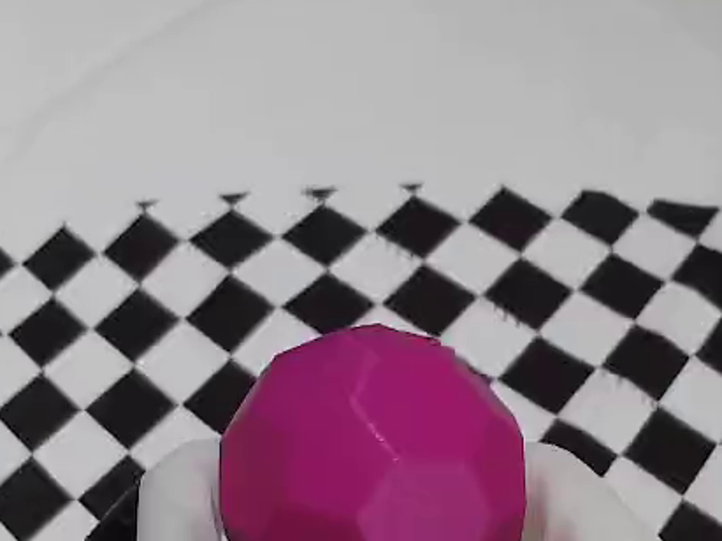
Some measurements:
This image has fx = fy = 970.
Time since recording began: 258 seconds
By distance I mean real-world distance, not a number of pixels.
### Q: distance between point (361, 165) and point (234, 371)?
8.5 cm.

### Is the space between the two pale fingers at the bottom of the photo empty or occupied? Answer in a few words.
Occupied by an object

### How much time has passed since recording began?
258 seconds have passed since recording began.

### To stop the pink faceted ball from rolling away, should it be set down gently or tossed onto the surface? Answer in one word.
Gently

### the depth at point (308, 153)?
31.2 cm.

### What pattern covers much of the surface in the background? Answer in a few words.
Black and white checks

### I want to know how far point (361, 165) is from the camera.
30.8 cm.

